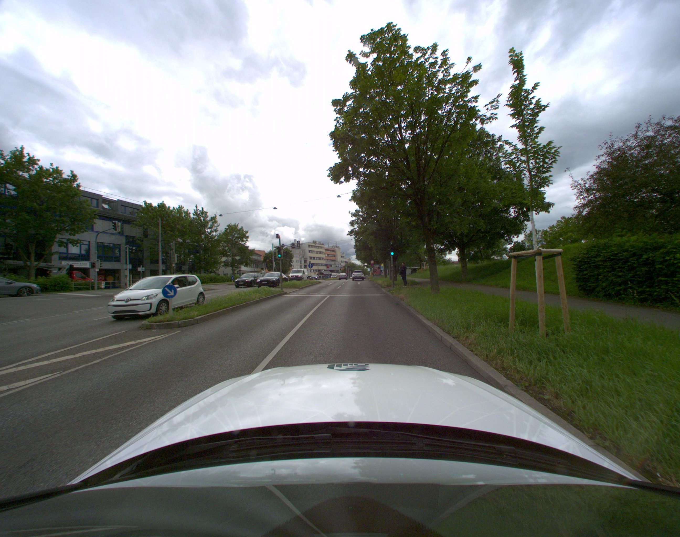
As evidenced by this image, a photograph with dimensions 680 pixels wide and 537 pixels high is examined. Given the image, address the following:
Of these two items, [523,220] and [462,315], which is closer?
[462,315]

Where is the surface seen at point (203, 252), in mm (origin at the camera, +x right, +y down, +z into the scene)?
(-27046, -2736, 48661)

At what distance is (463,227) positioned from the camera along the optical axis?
14.5 meters

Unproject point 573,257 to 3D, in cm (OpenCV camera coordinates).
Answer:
(847, -33, 943)

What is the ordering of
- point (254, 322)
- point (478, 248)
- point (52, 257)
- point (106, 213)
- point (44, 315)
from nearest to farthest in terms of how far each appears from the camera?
point (254, 322) → point (44, 315) → point (478, 248) → point (52, 257) → point (106, 213)

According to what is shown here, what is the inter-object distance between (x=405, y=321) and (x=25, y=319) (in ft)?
47.0

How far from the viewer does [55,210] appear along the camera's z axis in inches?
1194

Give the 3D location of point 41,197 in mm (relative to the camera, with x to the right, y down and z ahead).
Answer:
(-30671, -6891, 25724)

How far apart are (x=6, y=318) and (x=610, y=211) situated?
2426 centimetres

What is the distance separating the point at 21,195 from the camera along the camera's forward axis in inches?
978

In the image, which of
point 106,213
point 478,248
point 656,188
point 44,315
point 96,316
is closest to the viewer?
point 656,188

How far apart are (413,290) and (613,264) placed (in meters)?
7.70

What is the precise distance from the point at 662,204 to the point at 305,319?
491 inches

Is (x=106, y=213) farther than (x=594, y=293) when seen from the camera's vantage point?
Yes

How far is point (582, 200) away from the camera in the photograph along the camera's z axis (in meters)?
10.4

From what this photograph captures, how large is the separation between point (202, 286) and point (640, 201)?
16007 millimetres

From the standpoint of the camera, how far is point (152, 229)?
39572 millimetres

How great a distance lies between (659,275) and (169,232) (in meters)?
51.1

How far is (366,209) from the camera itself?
40.1 feet

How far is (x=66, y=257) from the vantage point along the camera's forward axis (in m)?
32.5

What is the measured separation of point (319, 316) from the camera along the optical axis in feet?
26.4

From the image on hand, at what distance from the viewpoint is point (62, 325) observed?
8.24 meters

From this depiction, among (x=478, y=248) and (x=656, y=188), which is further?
(x=478, y=248)
